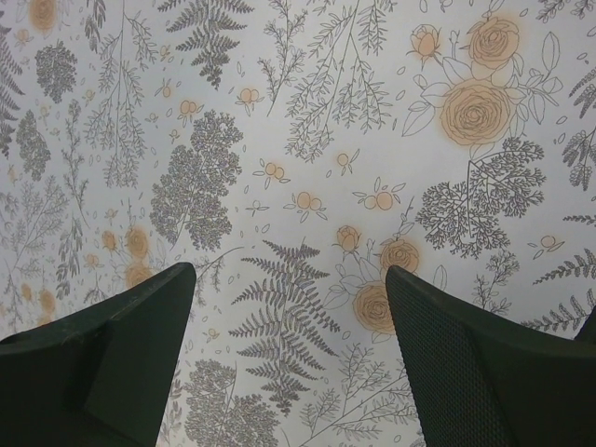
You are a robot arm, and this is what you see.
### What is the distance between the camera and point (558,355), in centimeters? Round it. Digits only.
6

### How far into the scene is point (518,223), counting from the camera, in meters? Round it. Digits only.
0.23

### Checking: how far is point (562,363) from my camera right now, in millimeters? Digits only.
52

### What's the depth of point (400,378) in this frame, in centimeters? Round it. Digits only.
27

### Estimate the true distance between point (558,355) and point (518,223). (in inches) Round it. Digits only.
8

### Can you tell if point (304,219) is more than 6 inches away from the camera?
Yep.

